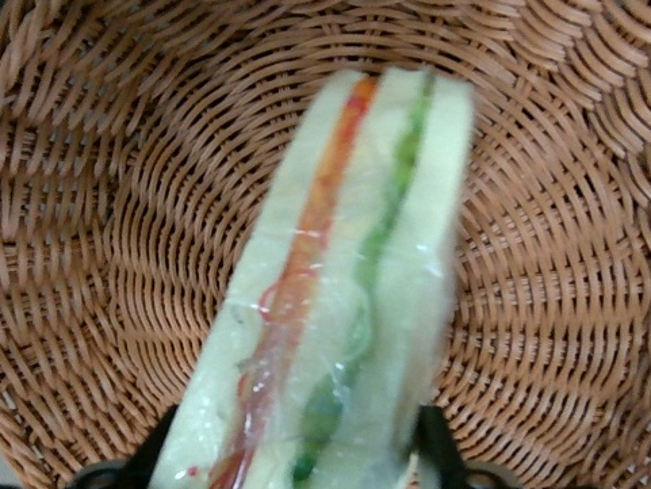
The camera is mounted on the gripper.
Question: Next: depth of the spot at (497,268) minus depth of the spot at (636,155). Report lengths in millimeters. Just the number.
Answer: 26

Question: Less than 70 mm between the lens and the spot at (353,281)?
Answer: No

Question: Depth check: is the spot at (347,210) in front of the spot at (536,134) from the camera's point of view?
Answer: Yes

